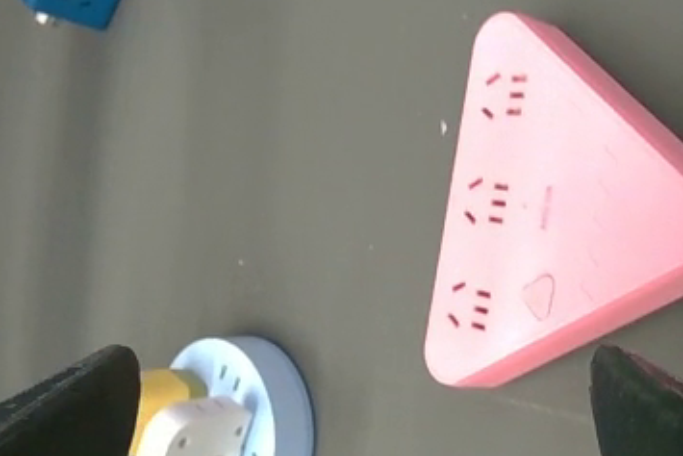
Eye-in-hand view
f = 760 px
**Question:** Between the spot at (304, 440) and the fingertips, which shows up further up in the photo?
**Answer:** The fingertips.

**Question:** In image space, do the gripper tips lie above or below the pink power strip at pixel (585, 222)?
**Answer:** Below.

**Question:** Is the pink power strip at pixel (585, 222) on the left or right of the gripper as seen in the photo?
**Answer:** Right.

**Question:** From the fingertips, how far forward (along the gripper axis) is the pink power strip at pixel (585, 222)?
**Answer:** 9.4 centimetres.

